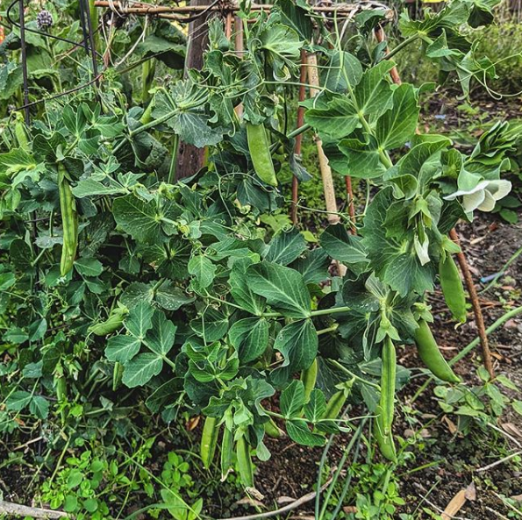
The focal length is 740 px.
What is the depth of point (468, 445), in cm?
85.8
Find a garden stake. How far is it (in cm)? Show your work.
Position in the image: (462, 265)
Opposite edges: (381, 31), (494, 375)
Apparent size = sqrt((494 - 381)^2 + (375 - 31)^2) = 362 px
Actual size: about 41.1 cm
Depth = focal length * actual size / apparent size = 740 * 41.1 / 362 = 84.0 cm
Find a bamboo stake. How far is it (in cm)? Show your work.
Position in the image: (322, 154)
Opposite edges: (310, 53), (341, 275)
Apparent size = sqrt((341 - 310)^2 + (275 - 53)^2) = 224 px
Actual size: about 26.7 cm
Depth = focal length * actual size / apparent size = 740 * 26.7 / 224 = 88.2 cm
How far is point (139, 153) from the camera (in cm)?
67.6
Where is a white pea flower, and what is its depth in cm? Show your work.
Position in the image: (482, 195)
Opposite edges: (446, 200), (511, 188)
Apparent size = sqrt((511 - 446)^2 + (200 - 188)^2) = 66 px
Actual size: about 4.2 cm
Depth = focal length * actual size / apparent size = 740 * 4.2 / 66 = 47.1 cm
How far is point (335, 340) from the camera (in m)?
0.644
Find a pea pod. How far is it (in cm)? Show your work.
Position in the image: (67, 222)
Opposite edges: (61, 163), (69, 270)
Apparent size = sqrt((69 - 61)^2 + (270 - 163)^2) = 107 px
Actual size: about 9.3 cm
Depth = focal length * actual size / apparent size = 740 * 9.3 / 107 = 64.3 cm
